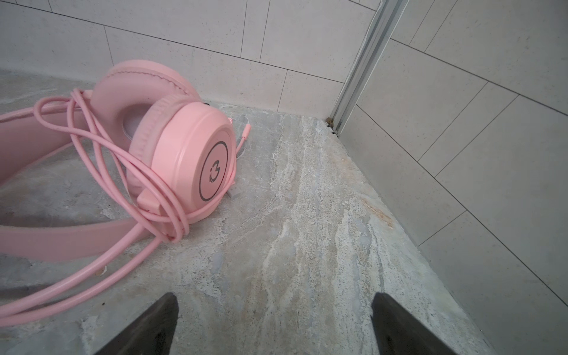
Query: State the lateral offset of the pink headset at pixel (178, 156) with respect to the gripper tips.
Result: 6.3 cm to the left
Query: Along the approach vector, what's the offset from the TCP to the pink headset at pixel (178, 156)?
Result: Approx. 7.1 cm
